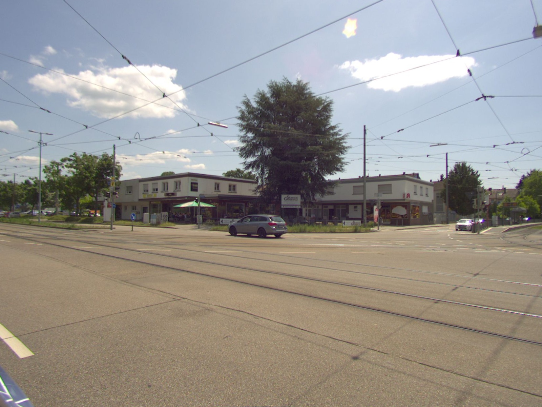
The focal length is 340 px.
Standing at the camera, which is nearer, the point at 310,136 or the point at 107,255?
the point at 107,255

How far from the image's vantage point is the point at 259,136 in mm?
41836

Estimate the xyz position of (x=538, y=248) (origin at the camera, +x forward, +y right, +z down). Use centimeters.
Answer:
(1482, 1147, 189)

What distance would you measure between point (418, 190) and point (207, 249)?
4821 centimetres

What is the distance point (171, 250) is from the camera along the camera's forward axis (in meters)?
12.1

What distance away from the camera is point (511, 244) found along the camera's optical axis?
55.0ft

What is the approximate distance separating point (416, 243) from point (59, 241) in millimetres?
16723

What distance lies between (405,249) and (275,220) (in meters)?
9.05

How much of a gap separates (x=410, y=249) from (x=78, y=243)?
13533 mm

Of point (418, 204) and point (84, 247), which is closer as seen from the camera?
point (84, 247)

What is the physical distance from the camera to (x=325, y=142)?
4038 centimetres

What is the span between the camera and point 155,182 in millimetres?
52585

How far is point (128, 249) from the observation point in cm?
1207

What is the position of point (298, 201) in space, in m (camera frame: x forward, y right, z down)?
(42.23, 3.45, -0.22)

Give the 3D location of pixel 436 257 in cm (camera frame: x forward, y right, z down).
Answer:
(1097, 529, 167)

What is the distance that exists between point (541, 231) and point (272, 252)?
30.9 m

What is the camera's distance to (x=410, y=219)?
165ft

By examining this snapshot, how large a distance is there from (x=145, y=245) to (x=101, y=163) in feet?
140

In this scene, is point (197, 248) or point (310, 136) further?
point (310, 136)

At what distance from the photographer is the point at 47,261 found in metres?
8.94

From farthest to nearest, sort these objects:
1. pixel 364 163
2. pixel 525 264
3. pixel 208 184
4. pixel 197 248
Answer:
1. pixel 208 184
2. pixel 364 163
3. pixel 197 248
4. pixel 525 264

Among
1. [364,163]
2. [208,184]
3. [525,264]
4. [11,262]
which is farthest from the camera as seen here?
[208,184]

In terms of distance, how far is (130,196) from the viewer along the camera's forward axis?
188ft
